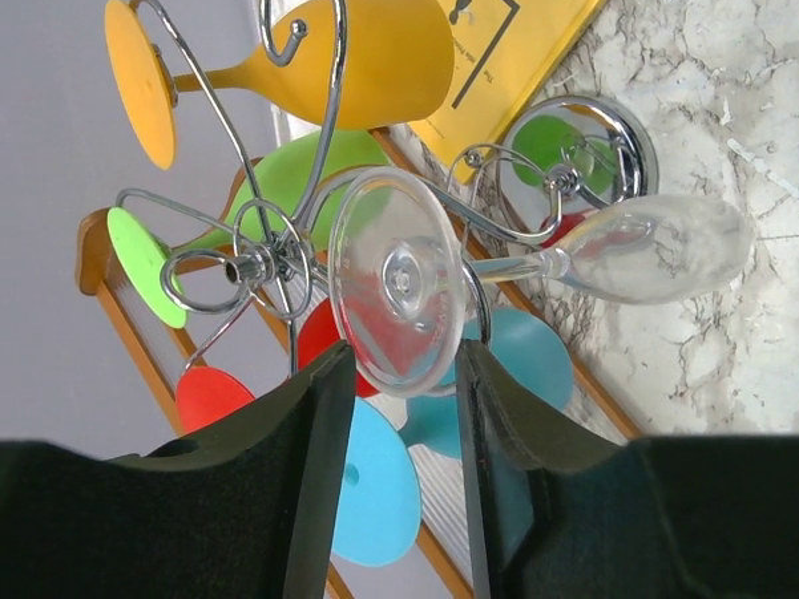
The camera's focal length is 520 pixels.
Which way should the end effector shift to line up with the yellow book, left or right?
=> right
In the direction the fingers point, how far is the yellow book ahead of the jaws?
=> 38.5 centimeters
